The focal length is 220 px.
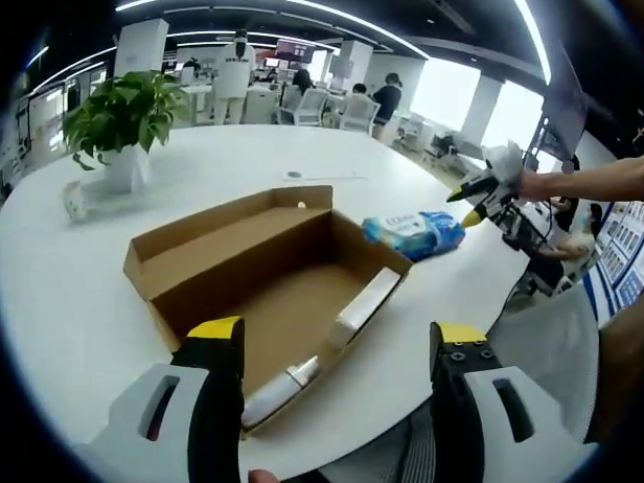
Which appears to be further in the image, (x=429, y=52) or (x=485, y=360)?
(x=429, y=52)

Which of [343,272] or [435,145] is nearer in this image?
[343,272]

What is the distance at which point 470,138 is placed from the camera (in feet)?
12.456

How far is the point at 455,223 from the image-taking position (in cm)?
47.4

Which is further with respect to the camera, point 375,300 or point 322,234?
point 322,234

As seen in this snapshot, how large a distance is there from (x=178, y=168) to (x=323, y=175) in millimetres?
442

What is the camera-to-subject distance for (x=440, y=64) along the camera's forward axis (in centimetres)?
363.4

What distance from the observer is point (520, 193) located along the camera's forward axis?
0.293 meters

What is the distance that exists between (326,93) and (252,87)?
1.098 m

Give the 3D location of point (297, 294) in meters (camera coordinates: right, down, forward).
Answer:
(-0.037, 0.078, 0.321)

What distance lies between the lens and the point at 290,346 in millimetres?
257

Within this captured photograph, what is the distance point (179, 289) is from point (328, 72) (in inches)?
166.87

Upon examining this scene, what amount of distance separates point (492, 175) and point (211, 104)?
9.988ft

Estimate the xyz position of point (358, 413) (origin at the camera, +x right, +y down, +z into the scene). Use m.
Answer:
(0.040, 0.207, 0.204)

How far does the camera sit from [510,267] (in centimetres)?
49.5

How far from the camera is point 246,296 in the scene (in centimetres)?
29.5

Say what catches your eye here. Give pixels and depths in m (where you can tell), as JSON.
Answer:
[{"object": "brown cardboard shoe box", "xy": [272, 275], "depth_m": 0.321}, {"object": "small glass", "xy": [74, 200]}, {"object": "potted plant", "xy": [119, 118]}, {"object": "round white table", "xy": [396, 348], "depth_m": 0.280}]

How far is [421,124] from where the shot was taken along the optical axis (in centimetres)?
417.6
